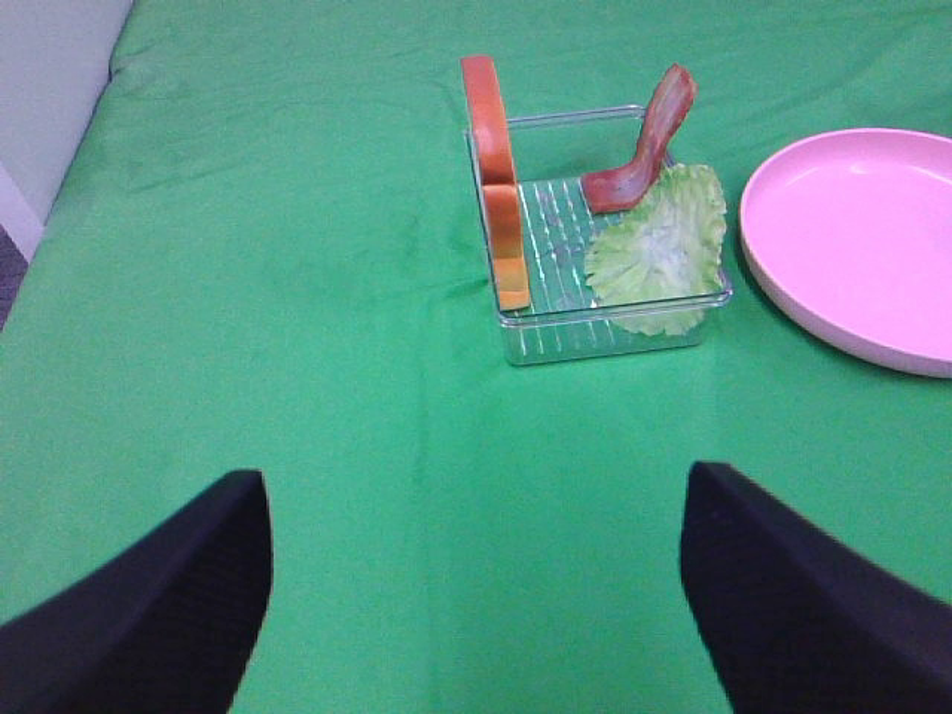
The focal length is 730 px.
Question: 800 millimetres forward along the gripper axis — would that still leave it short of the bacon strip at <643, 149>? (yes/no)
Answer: no

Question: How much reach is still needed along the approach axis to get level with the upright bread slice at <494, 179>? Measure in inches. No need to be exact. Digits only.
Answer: 12

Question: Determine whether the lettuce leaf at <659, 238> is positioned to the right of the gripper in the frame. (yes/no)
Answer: yes

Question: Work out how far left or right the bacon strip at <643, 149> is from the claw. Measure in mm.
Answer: right by 127

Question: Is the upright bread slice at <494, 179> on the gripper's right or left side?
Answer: right

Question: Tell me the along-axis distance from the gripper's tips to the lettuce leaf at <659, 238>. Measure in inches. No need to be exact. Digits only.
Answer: 14

